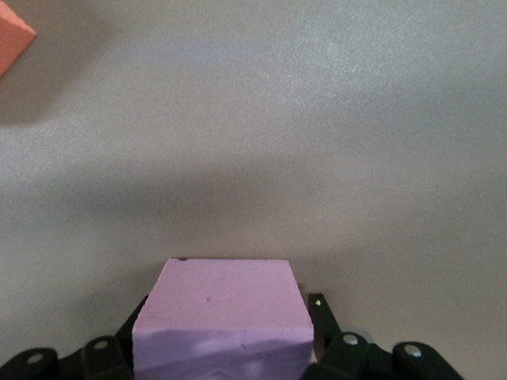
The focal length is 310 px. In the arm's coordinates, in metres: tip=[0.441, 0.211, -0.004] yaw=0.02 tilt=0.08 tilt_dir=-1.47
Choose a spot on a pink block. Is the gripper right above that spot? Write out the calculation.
Pink block: at (221, 321)
Where the gripper would land: (235, 300)
Gap right in the image ≈ -0.002 m
Gap up in the image ≈ 0.024 m (as if seen from straight overhead; perspective puts the point's pixel below the landing spot)
Image right, in the arm's axes = (cos(yaw), sin(yaw)) = (cos(0.02), sin(0.02)) = (1.000, 0.020)
Image up, in the arm's axes = (-sin(yaw), cos(yaw)) = (-0.020, 1.000)
Move = gap right × image right + gap up × image up = -0.002 × (1.000, 0.020) + 0.024 × (-0.020, 1.000) = (-0.002, 0.024) m
Target = tip + move = (0.441, 0.211) + (-0.002, 0.024) = (0.439, 0.235) m
Distance to move = √((-0.002)² + 0.024²) = 0.024 m
Lined up (within 0.02 m)? 0.024 ≥ 0.02, so no
